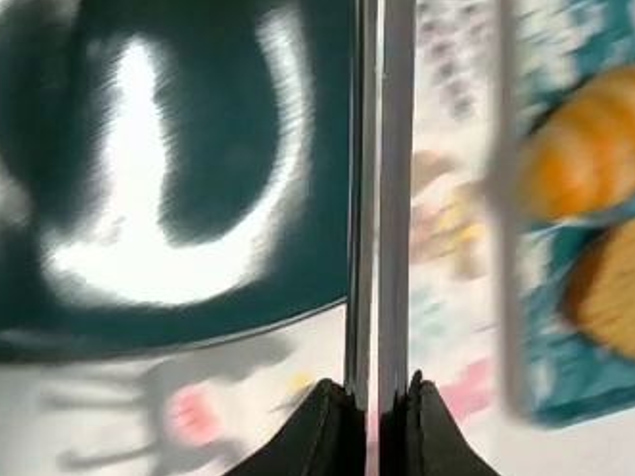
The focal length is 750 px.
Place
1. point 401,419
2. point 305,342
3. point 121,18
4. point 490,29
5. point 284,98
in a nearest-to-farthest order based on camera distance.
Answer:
point 401,419
point 121,18
point 284,98
point 305,342
point 490,29

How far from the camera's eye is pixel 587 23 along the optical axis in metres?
0.398

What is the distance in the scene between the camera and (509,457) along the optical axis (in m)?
0.402

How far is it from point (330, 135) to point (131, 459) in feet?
0.514

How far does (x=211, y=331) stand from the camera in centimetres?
30.5

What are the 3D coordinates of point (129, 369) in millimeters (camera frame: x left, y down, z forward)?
(75, 53, 309)

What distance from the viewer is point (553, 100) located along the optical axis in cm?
39.3

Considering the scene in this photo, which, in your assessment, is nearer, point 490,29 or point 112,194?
point 112,194

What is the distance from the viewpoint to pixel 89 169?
0.927 ft

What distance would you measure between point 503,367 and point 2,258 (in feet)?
0.815

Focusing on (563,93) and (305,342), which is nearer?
(305,342)

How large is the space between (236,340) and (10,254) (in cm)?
9.3

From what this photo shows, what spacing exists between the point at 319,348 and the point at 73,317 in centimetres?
11.1

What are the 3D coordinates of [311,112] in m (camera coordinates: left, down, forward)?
(0.002, -0.050, 0.314)

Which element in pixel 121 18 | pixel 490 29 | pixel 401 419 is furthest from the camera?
pixel 490 29

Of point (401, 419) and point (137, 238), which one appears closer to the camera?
point (401, 419)

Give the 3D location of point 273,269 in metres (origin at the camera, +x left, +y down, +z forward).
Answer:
(0.017, 0.013, 0.311)

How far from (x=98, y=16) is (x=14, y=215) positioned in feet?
0.247

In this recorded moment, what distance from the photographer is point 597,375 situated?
0.423 meters

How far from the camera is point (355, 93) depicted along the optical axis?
267 millimetres

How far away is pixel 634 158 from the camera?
0.364 metres

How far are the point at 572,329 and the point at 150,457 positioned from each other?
238 millimetres

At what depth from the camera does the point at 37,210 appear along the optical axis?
27.6cm
